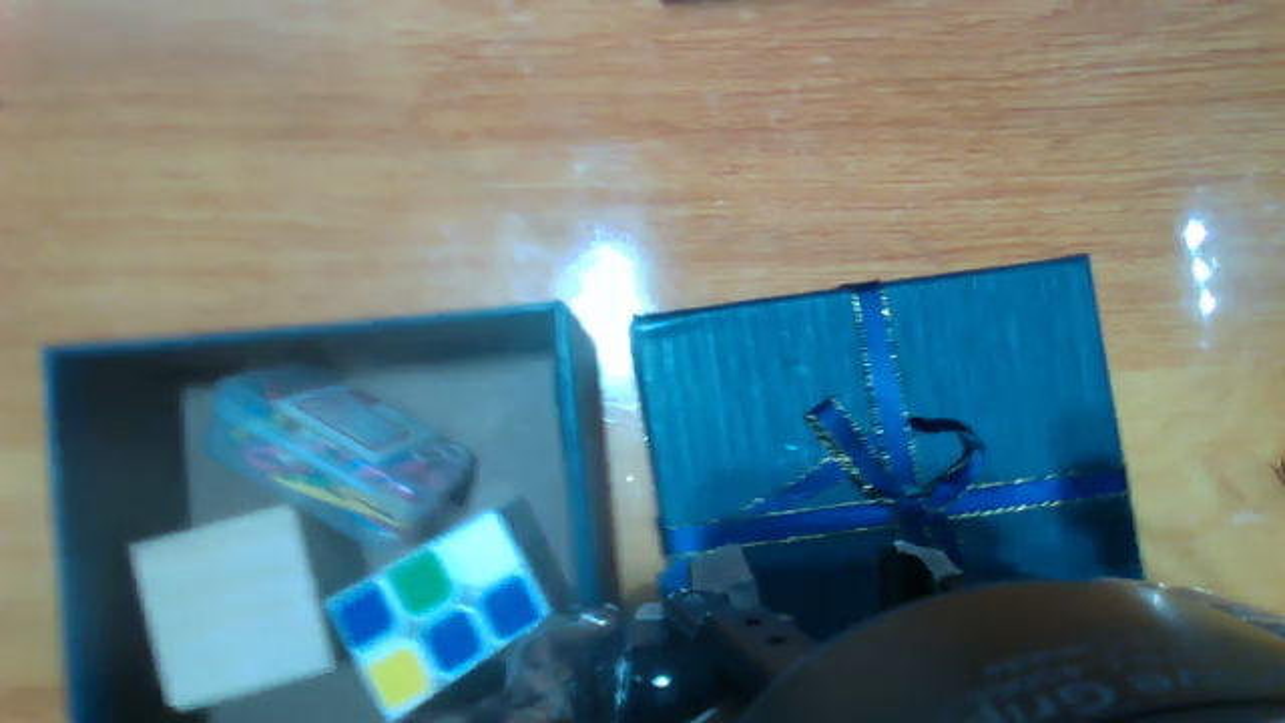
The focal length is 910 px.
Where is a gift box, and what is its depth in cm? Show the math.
Location: (876, 412)
Edges: (657, 487), (1114, 420)
Size in pixels = sqrt((1114 - 657)^2 + (487 - 420)^2) = 462 px
Real size ≈ 14.7 cm
Depth = focal length * real size / size in pixels = 910 * 14.7 / 462 = 29.0 cm
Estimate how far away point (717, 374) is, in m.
0.291
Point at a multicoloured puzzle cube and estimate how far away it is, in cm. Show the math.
Location: (434, 613)
Edges: (355, 663), (528, 565)
Size in pixels = sqrt((528 - 355)^2 + (663 - 565)^2) = 199 px
Real size ≈ 5.6 cm
Depth = focal length * real size / size in pixels = 910 * 5.6 / 199 = 25.6 cm
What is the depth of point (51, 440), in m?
0.251
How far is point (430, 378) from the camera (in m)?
0.320
